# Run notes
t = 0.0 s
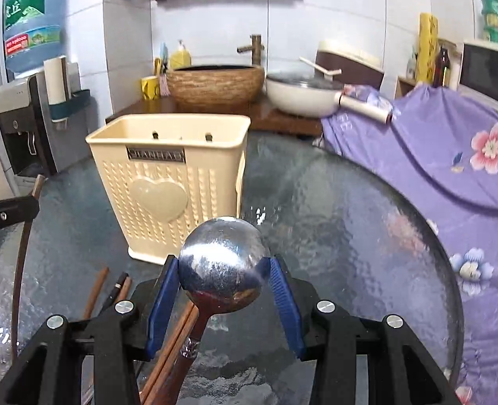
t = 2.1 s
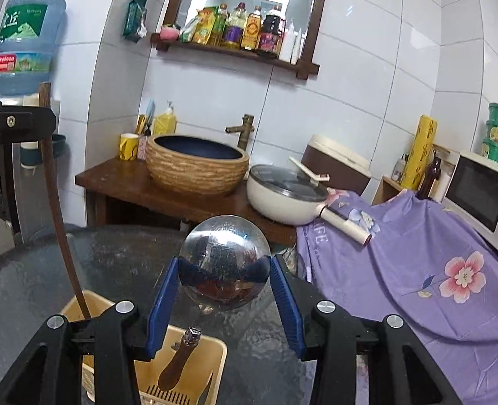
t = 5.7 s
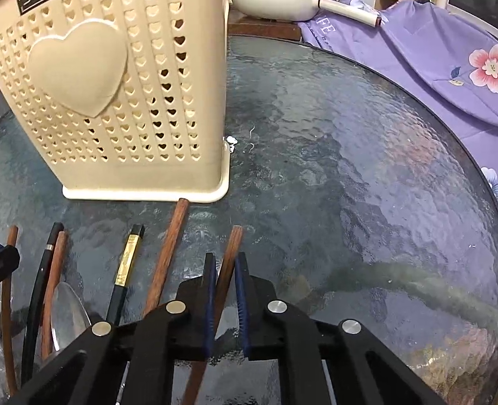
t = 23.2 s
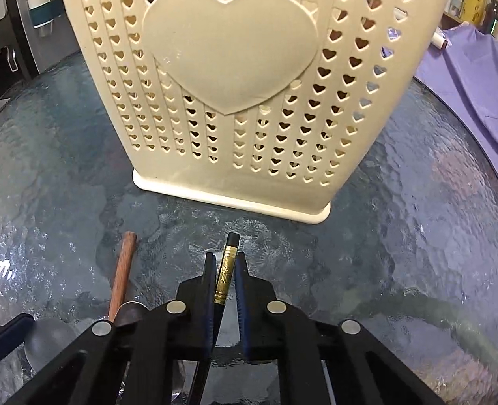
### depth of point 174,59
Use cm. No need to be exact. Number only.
7

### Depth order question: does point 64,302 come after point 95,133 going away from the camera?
no

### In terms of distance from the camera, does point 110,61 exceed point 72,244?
no

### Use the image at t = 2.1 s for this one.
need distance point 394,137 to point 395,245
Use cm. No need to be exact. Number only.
63

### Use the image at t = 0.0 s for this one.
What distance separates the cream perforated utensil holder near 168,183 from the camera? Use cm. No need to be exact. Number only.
19

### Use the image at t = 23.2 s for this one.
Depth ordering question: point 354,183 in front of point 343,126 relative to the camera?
no

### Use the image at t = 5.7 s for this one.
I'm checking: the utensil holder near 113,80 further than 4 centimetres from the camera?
yes

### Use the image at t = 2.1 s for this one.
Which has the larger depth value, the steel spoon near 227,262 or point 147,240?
point 147,240

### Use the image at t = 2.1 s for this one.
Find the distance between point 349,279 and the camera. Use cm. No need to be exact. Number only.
67

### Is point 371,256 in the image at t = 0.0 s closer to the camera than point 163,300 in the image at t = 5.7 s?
no

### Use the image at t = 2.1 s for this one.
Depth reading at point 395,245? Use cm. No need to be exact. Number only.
72

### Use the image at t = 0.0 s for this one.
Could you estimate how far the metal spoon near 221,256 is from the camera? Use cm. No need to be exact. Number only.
12

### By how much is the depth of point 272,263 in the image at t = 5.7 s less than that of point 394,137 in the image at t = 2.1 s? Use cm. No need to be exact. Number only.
92

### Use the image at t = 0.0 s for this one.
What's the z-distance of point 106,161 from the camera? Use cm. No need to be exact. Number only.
19

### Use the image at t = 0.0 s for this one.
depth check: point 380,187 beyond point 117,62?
no

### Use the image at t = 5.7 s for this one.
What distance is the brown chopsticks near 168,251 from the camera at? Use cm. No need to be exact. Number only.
13

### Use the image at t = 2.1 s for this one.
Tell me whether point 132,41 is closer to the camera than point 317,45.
yes

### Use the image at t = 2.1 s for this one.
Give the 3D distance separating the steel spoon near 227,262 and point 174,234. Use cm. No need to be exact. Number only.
50

